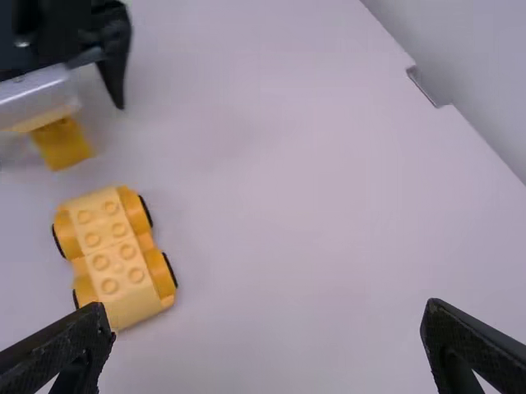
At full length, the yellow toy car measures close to 89 mm.
